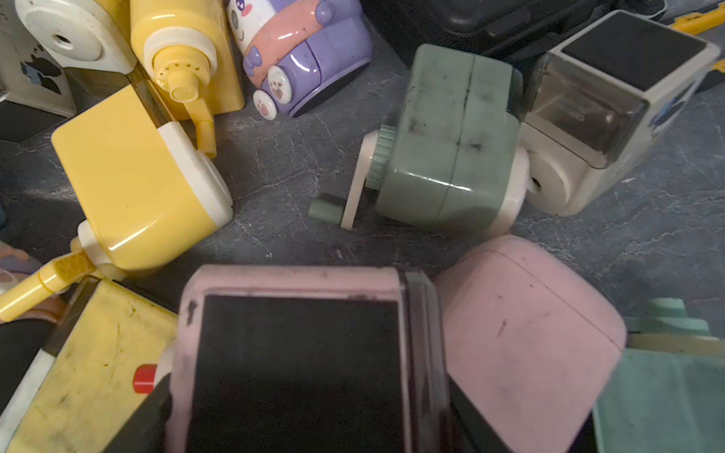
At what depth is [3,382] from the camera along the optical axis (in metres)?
0.146

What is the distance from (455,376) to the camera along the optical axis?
0.453 ft

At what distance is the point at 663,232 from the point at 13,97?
37.5cm

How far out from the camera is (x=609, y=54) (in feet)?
0.590

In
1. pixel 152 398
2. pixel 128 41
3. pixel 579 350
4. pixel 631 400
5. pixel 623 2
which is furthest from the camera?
pixel 623 2

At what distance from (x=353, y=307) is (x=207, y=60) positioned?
6.09 inches

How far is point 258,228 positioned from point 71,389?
0.371 feet

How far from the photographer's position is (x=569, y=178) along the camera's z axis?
0.678 ft

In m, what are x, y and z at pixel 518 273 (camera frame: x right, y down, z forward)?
(0.055, 0.015, 0.149)

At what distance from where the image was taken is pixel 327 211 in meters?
0.220

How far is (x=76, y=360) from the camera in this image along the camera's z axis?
149 millimetres

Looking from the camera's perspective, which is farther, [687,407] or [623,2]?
[623,2]

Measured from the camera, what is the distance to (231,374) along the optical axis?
70mm

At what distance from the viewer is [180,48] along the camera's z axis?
0.164m

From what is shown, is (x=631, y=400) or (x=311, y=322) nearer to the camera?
(x=311, y=322)

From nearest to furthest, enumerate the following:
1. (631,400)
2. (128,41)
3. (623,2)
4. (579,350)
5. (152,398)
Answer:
(152,398), (579,350), (631,400), (128,41), (623,2)

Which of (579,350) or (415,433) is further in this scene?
(579,350)

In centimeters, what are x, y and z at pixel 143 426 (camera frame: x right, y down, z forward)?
(-3.9, 3.3, 6.6)

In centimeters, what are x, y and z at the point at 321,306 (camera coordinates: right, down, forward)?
(-0.9, 1.4, 7.5)

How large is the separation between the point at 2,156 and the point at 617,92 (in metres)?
0.343

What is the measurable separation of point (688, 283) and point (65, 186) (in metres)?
0.373

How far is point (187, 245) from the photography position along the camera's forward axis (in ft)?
0.618

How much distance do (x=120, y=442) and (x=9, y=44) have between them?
22.8 cm
